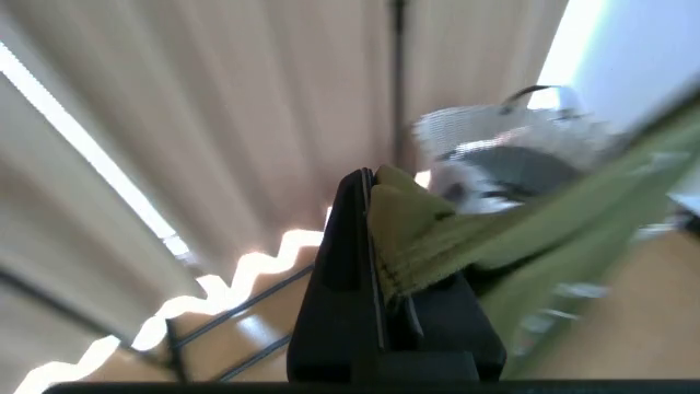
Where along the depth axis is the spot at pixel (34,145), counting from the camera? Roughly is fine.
63 centimetres.
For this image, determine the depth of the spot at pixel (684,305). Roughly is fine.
101 centimetres.
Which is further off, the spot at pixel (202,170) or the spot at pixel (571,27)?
The spot at pixel (571,27).
